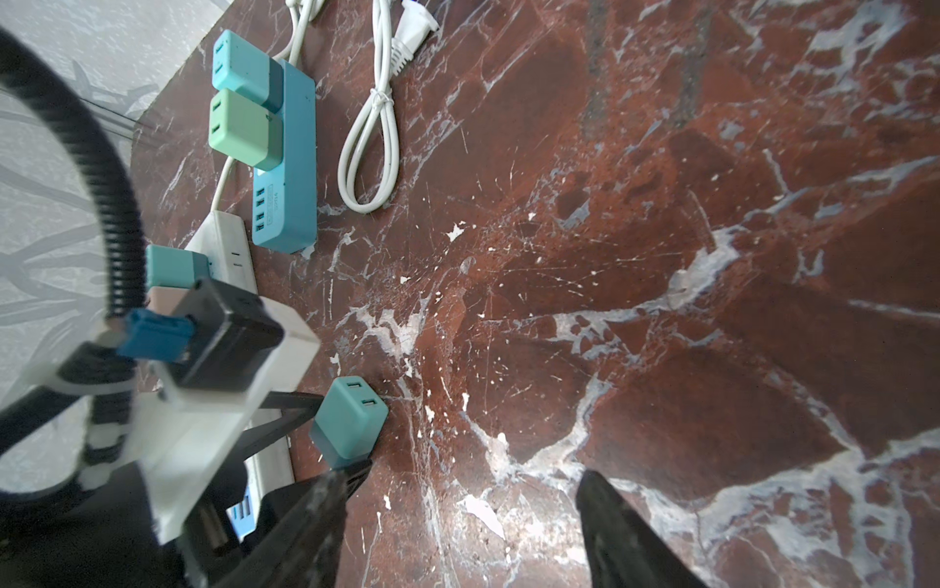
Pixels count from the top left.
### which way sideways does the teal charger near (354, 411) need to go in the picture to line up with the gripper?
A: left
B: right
B: right

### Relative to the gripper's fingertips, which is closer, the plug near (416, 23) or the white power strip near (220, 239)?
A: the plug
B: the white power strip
A: the plug

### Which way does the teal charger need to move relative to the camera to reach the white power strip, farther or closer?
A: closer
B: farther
B: farther

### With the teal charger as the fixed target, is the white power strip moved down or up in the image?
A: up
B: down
B: down

